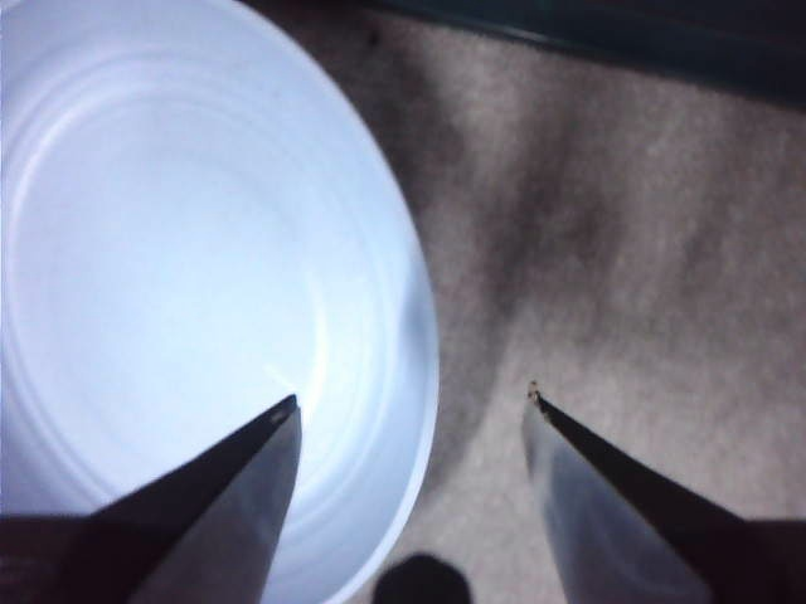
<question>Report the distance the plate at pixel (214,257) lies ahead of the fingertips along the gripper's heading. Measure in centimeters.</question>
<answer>7 cm</answer>
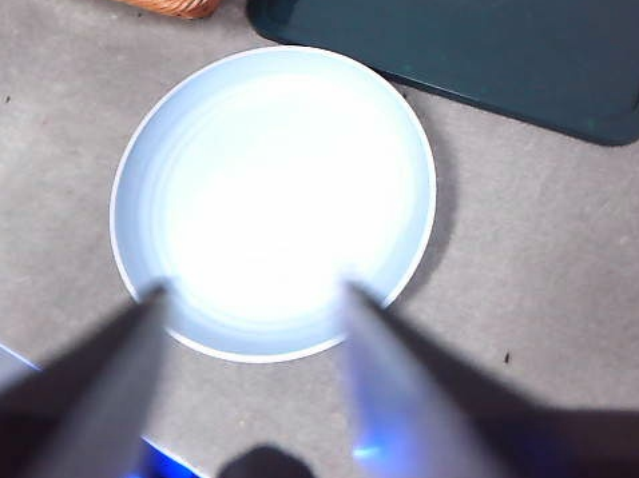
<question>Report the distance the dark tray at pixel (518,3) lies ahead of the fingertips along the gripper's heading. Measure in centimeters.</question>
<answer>29 cm</answer>
